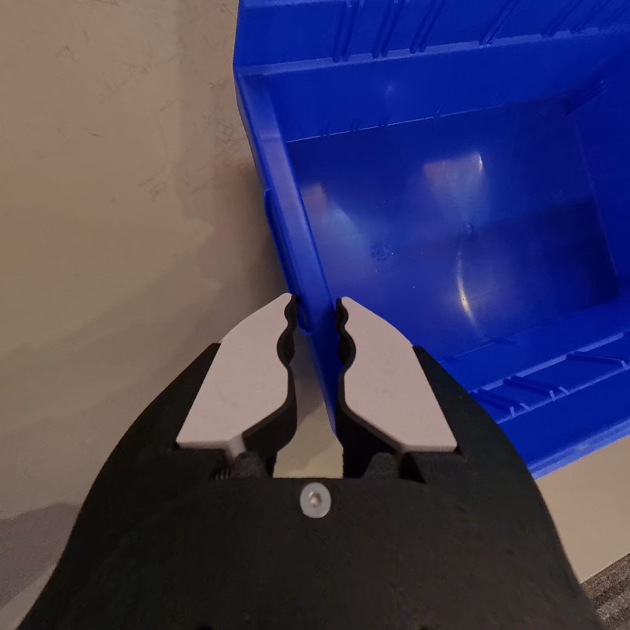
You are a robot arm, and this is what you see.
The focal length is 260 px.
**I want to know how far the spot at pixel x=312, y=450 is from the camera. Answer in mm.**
183 mm

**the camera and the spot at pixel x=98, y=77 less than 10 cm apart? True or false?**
false

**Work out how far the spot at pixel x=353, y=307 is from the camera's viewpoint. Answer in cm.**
11.6 cm

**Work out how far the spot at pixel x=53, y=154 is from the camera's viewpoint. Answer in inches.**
6.4 in

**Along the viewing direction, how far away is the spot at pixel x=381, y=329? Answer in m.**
0.103 m

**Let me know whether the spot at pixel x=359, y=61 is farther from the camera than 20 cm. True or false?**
false

